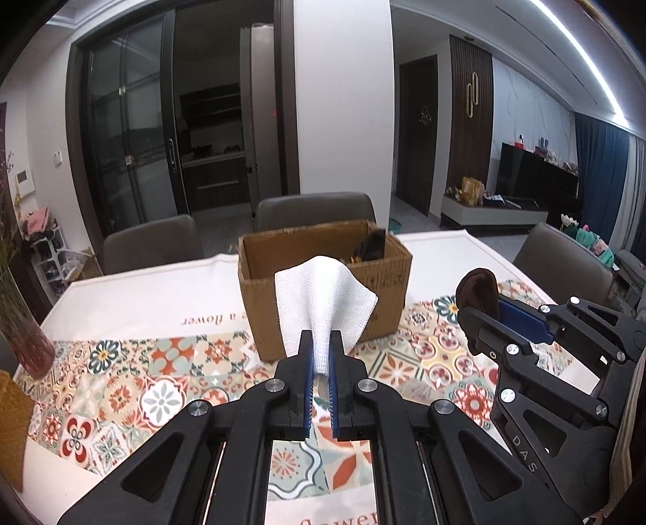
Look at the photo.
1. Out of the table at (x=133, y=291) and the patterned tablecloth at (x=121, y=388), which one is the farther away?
the table
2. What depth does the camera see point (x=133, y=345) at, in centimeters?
roughly 37.3 cm
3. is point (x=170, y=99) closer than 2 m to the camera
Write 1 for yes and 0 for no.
1
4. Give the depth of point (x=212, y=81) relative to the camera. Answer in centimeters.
roughly 230.5 cm
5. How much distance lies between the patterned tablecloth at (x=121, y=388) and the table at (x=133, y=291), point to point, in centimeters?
roughly 31.6 cm
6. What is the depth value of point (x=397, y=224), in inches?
roughly 77.3 in
